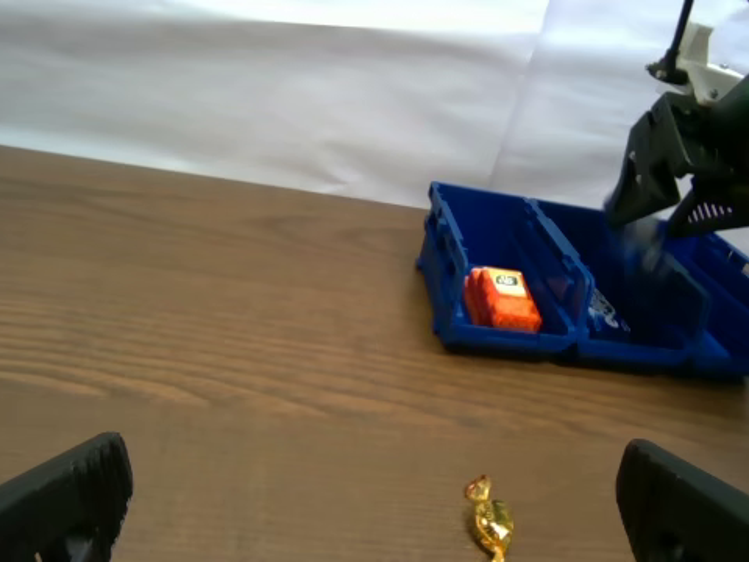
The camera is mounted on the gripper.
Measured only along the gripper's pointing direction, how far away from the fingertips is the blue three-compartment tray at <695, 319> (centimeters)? Around 28.4 centimeters forward.
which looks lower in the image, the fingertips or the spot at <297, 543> The spot at <297, 543> is lower in the image.
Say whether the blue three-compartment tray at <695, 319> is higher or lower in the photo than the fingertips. The blue three-compartment tray at <695, 319> is higher in the photo.
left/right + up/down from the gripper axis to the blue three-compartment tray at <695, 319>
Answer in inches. Shift 9.5 inches to the right and 5.0 inches down.
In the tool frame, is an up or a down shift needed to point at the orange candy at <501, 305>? For pointing at the orange candy at <501, 305>, the required vertical shift in the gripper's frame is down.
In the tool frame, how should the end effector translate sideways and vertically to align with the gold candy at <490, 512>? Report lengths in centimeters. The in-plane displacement from the gripper axis to the gold candy at <490, 512> amounts to 6.1 centimeters to the right and 15.9 centimeters down.
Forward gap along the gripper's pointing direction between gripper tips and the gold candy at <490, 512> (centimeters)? About 12.2 centimeters, forward only.
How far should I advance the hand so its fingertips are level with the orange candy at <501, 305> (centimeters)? 27.5 centimeters along the approach axis.
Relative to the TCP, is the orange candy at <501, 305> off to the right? Yes.
